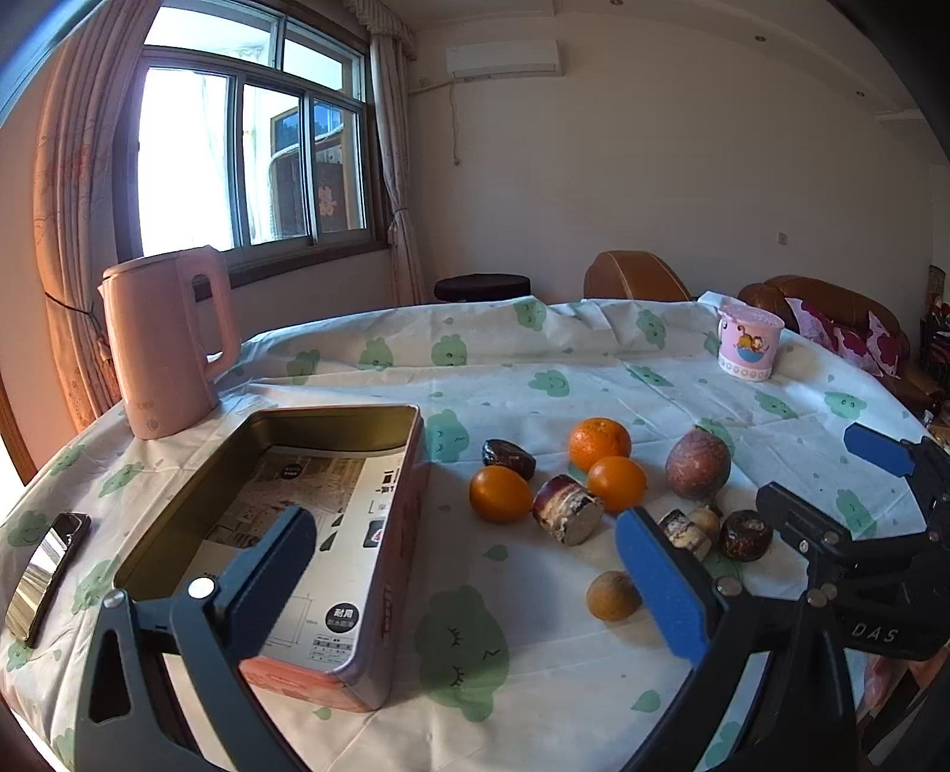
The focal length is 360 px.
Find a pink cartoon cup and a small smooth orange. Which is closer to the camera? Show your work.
Pink cartoon cup: at (750, 331), depth ~ 34.7 cm
Small smooth orange: at (499, 494), depth ~ 20.7 cm
Comparison: 20.7 < 34.7
Closer to the camera: small smooth orange
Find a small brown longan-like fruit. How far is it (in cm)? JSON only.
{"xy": [615, 598], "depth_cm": 13.9}
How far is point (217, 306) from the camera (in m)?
0.349
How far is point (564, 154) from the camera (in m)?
1.957
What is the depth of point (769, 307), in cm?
170.3
